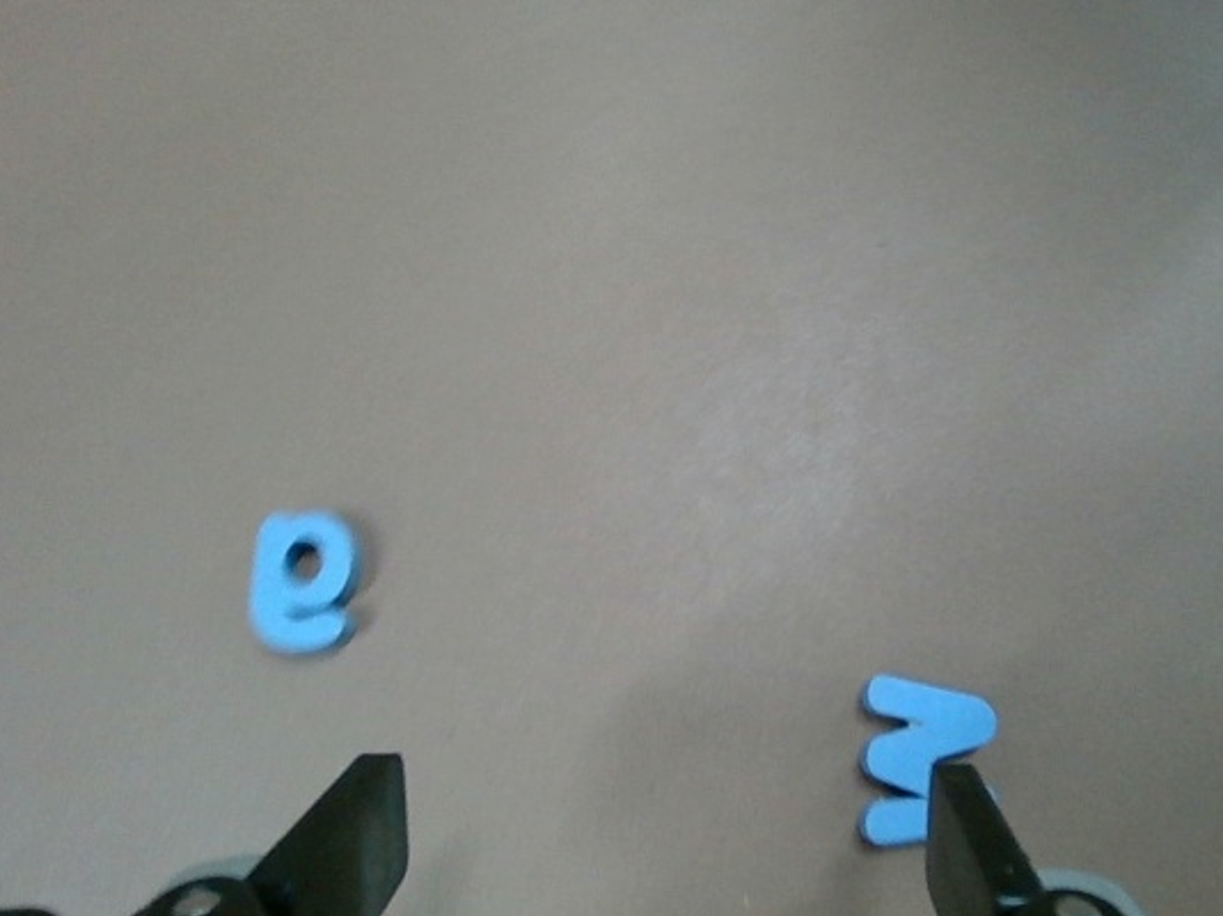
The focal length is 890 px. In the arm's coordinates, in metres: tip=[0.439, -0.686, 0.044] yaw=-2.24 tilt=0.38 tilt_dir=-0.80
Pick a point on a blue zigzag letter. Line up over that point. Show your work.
Blue zigzag letter: pixel (953, 722)
Where the gripper would land: (672, 789)
Error right in the image ≈ 0.068 m
Error up in the image ≈ 0.014 m
Image right, in the arm's axes = (cos(yaw), sin(yaw)) = (cos(-2.24), sin(-2.24)) = (-0.620, -0.784)
Image up, in the arm's axes = (-sin(yaw), cos(yaw)) = (0.784, -0.620)
Move = error right × image right + error up × image up = 0.068 × (-0.620, -0.784) + 0.014 × (0.784, -0.620) = (-0.031, -0.062) m
New position = tip + move = (0.439, -0.686) + (-0.031, -0.062) = (0.408, -0.748) m
Length of the move = √((-0.031)² + (-0.062)²) = 0.069 m
Lined up before moving (within 0.02 m)? 0.069 ≥ 0.02, so no
